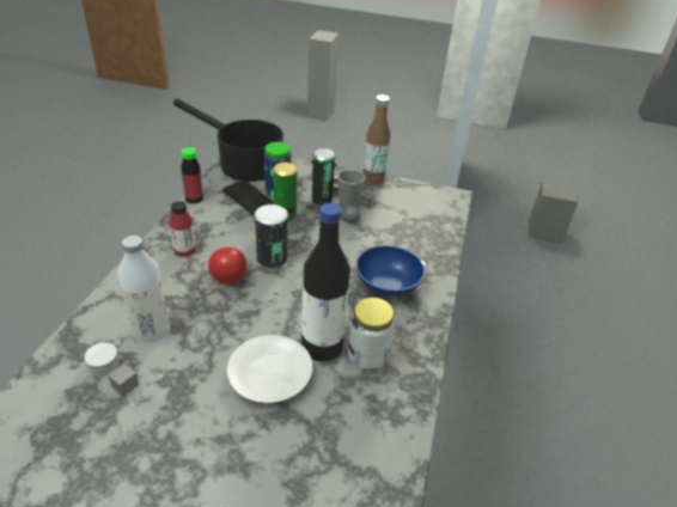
Question: am i right that the point at <267, 130> is further from camera than the can @ <323, 176>
Reply YES or NO.
Answer: YES.

Question: Need the closer of the point at <275, 432> and the point at <470, 69> to the camera. Use a full sentence.
Answer: In the comparison between the point at <275, 432> and the point at <470, 69>, the closer to the camera is the point at <275, 432>.

Question: Estimate depth: the bottle @ <191, 177>. Use a full sentence.
Answer: The estimated depth of the bottle @ <191, 177> from the camera is 1.28 metres.

Question: camera to the bowl @ <390, 270> distance pls
Use a full sentence.
Answer: From the lens, the bowl @ <390, 270> is about 1.17 metres away.

